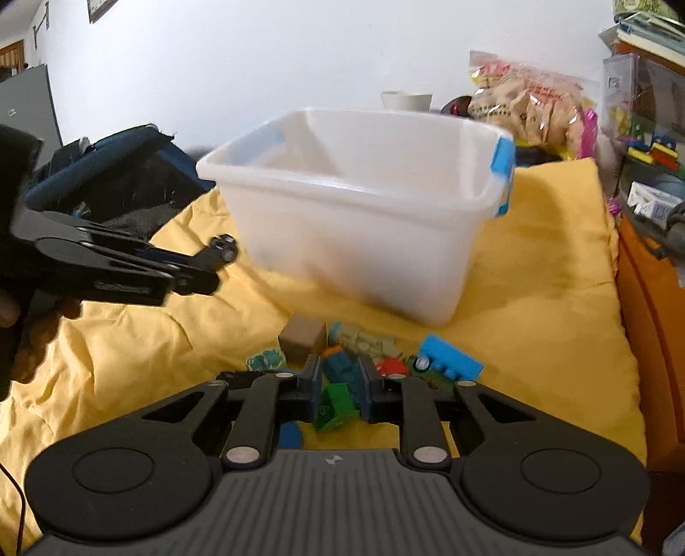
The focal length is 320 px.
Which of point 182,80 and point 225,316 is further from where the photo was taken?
point 182,80

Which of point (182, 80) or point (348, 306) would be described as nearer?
point (348, 306)

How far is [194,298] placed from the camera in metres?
0.32

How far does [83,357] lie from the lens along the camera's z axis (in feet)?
0.80

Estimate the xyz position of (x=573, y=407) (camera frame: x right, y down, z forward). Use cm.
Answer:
(17.4, 9.0, 18.2)

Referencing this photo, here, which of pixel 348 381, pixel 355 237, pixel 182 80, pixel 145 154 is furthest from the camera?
pixel 182 80

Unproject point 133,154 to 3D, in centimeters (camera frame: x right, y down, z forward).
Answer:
(-44.6, -28.7, 53.0)

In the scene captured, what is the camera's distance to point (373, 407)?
96mm

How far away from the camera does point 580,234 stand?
30.0 cm

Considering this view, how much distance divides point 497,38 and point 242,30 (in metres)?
0.65

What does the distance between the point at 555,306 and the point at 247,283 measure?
1.068 feet

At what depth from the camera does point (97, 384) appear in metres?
0.23

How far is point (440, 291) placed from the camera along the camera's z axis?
0.24m

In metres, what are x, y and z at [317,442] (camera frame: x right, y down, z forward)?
(-0.017, 0.104, 0.199)

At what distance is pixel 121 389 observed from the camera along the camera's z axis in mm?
225

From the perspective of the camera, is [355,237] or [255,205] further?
[255,205]

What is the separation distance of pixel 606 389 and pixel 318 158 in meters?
0.41

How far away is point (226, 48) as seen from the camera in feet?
2.24

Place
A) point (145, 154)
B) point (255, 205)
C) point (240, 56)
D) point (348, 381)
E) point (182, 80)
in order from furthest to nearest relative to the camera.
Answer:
point (182, 80) > point (240, 56) > point (145, 154) > point (255, 205) > point (348, 381)

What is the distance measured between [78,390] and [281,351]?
21.1 centimetres

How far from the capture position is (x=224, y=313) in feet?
0.98

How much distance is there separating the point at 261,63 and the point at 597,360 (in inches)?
36.91

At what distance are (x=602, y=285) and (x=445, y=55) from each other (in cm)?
55.1
